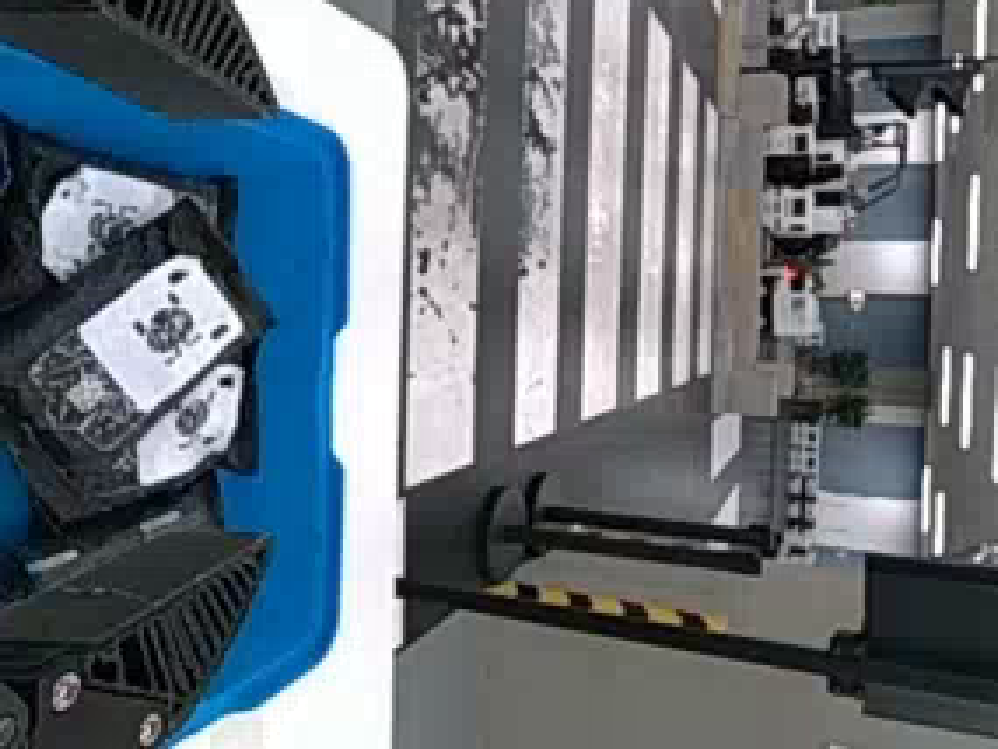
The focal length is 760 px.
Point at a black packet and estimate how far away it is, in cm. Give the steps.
Pixel: (85, 390)
Edges: (15, 456), (257, 294)
Apparent span = √((257 − 15)² + (456 − 294)²) = 291 px
True span ≈ 13.3 cm
Distance from the camera = focal length × true span / apparent span = 760 × 13.3 / 291 = 34.7 cm
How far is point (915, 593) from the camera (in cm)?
154.1
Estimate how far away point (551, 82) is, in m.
2.965
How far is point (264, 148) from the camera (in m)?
0.429
